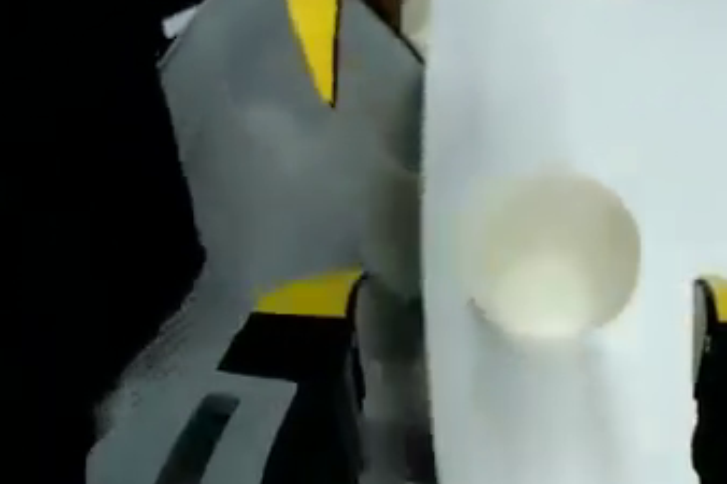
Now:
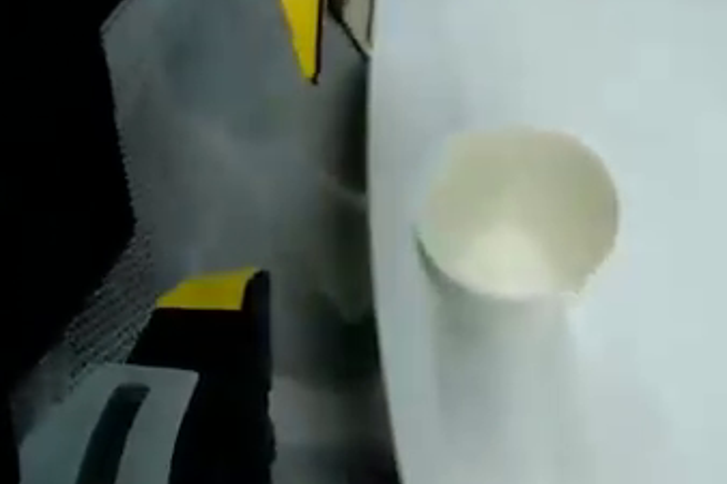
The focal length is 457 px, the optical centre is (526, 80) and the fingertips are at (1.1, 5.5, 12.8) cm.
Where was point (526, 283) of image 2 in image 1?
[555, 322]
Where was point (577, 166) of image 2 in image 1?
[600, 211]
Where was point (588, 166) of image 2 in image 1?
[610, 209]
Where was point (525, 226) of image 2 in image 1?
[551, 267]
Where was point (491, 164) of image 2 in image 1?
[522, 207]
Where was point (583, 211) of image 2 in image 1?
[606, 255]
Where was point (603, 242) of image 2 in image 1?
[625, 286]
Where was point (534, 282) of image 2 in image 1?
[562, 322]
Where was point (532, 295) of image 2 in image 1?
[560, 336]
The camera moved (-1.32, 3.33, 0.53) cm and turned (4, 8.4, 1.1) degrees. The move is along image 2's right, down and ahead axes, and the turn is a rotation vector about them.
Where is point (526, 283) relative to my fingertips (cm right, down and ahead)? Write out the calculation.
Same point in image 1: (555, 322)
Lens distortion: too large to triangulate
Estimated depth ~ 13.9 cm
Right of the camera ~ 0.0 cm
Down from the camera ~ 6.6 cm
From the fingertips = (right, down, depth) - fingertips = (0.0, 6.6, 13.9) - (1.1, 5.5, 12.8) = (-1.1, 1.1, 1.1) cm
Between the fingers? maybe
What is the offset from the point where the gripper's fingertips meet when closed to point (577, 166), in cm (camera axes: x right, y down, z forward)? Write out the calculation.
Same point in image 1: (600, 211)
Lens distortion: small
Corrected for the turn = (600, 211) rotated by (-4, -8.4, -1.1) degrees = (536, 243)
Shift in y = 243 - 166 = 77 px
Pixels from centre = 243 - 80 = 163 px
Depth = (focal length * move down - pixels from centre * move ahead) / shift = (457 * 3.33 - 163 * 0.53) / 77 = (1521.81 - 86.39) / 77 = 1435.42 / 77 = 18.6 cm
Right of the camera = (x - centre x) * depth / focal length = (577 - 526) * 18.6 / 457 = 2.1 cm
Down from the camera = (y - centre y) * depth / focal length = (166 - 80) * 18.6 / 457 = 3.5 cm
From the fingertips = (right, down, depth) - fingertips = (2.1, 3.5, 18.6) - (1.1, 5.5, 12.8) = (1.0, -2.0, 5.8) cm
Between the fingers? no
